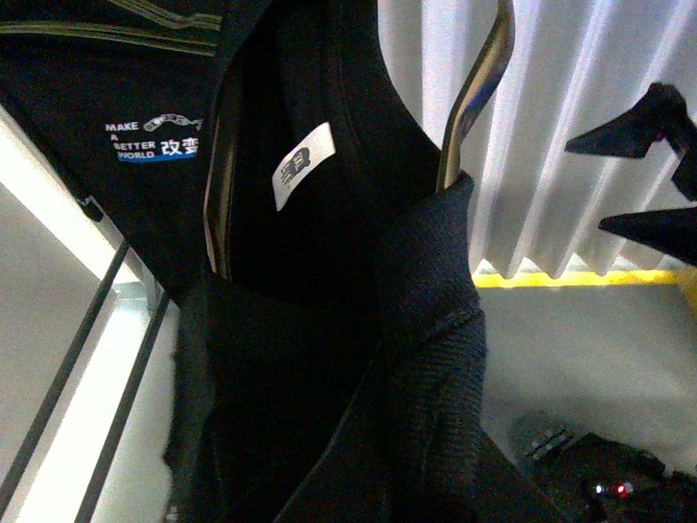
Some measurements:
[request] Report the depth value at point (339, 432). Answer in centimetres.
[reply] approx. 6.4 centimetres
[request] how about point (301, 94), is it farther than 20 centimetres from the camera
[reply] no
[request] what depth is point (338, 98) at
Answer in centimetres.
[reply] approx. 13.6 centimetres
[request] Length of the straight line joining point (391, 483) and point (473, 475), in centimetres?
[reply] approx. 1.2 centimetres
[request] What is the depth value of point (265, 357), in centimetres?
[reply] approx. 11.8 centimetres
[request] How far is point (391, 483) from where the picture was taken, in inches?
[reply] approx. 2.5 inches
